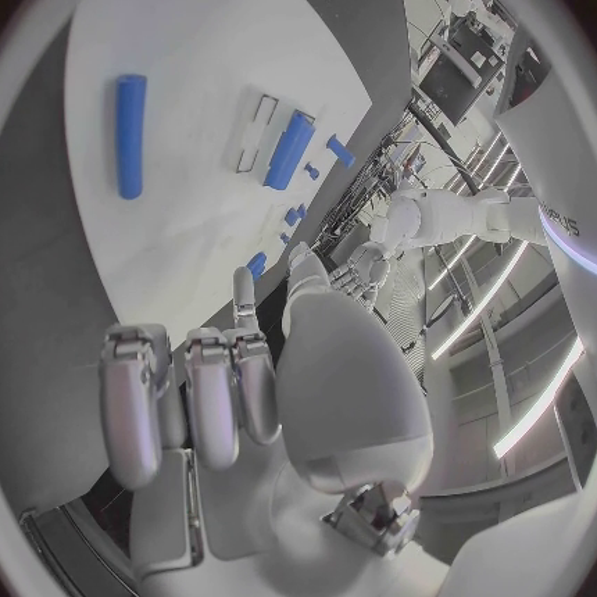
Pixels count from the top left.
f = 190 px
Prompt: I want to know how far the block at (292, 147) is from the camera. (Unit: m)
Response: The block at (292, 147) sits about 0.144 m away.

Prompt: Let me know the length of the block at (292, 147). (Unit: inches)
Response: That's around 2.5 in.

